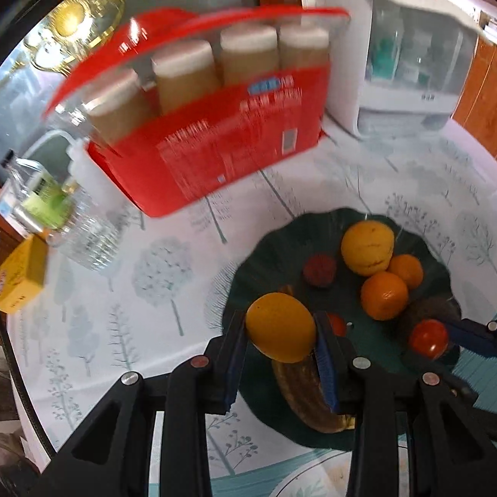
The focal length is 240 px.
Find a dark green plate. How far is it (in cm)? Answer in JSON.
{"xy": [274, 264], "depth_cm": 23.1}
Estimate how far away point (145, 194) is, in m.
0.230
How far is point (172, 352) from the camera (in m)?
0.214
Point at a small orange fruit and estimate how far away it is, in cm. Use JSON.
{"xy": [385, 296], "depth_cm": 18.4}
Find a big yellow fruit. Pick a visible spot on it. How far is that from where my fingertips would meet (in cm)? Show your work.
Where the fingertips would meet: pixel (276, 320), depth ≈ 13.1 cm
Big yellow fruit: pixel (281, 327), depth ≈ 10.0 cm
Ahead = object depth - fingertip depth = 10.0 - 13.1 = -3.1 cm
Right of the fingertips ≈ 0.2 cm
Down from the fingertips ≈ -0.5 cm
Straight-line distance = sqrt(ahead^2 + right^2 + down^2) = sqrt((-3.1)^2 + 0.2^2 + (-0.5)^2) = 3.1 cm
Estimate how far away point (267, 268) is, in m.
0.227
